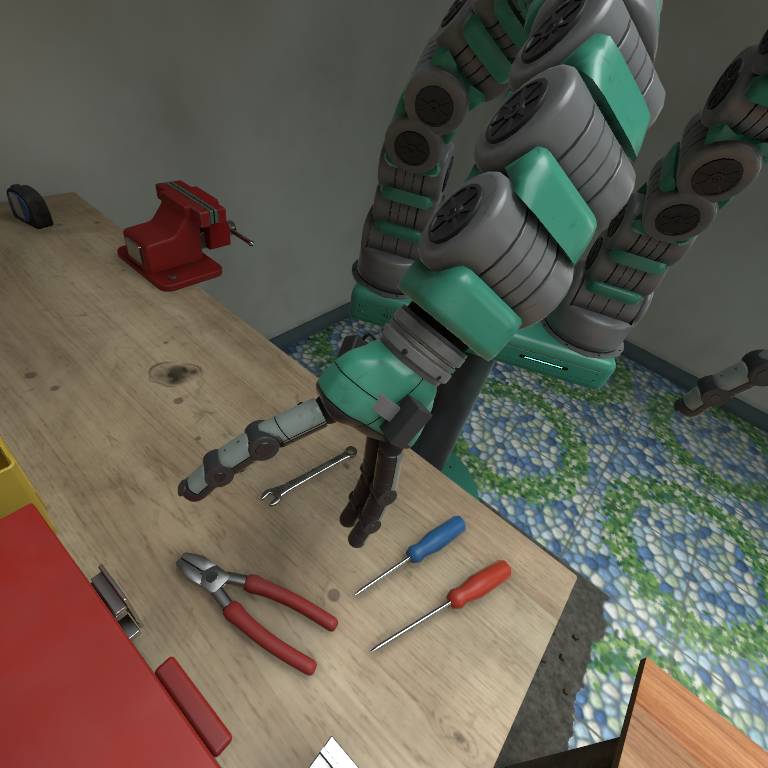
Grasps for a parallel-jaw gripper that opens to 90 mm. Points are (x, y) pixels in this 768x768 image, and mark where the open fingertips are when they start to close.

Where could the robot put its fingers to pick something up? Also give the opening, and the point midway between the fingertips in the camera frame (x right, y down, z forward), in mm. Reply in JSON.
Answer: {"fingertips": [[400, 544], [422, 574]], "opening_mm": 41, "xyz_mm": [31, 201, 482]}

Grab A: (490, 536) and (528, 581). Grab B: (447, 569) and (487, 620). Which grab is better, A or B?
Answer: B

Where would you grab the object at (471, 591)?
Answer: [[445, 581], [464, 621]]

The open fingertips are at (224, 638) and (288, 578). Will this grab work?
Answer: Yes

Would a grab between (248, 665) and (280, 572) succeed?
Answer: Yes

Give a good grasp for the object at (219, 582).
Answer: [[226, 640], [271, 573]]

